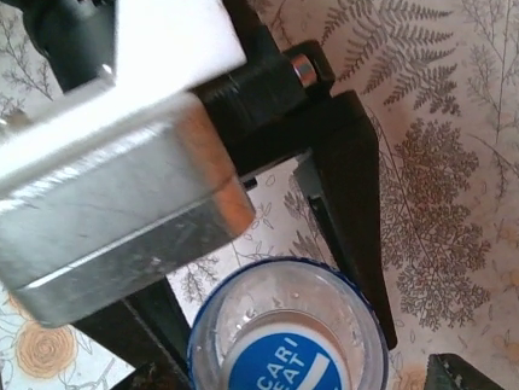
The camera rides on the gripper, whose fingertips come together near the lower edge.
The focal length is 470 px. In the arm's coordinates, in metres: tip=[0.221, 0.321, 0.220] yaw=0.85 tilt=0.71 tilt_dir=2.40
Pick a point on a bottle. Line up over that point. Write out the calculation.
Bottle: pixel (287, 362)
Where the gripper would land: (301, 379)
Error right in the picture ~ -0.003 m
Error up in the picture ~ 0.003 m
Picture right, in the arm's axes = (cos(yaw), sin(yaw)) = (cos(0.85), sin(0.85)) = (0.660, 0.751)
Picture up, in the arm's axes = (-sin(yaw), cos(yaw)) = (-0.751, 0.660)
Move = error right * picture right + error up * picture up = -0.003 * (0.660, 0.751) + 0.003 * (-0.751, 0.660) = (-0.004, 0.000) m
Target = tip + move = (0.221, 0.321) + (-0.004, 0.000) = (0.217, 0.321) m
Length of the move = sqrt((-0.004)**2 + 0.000**2) = 0.004 m
Lined up already (within 0.02 m)? 0.004 < 0.02, so yes
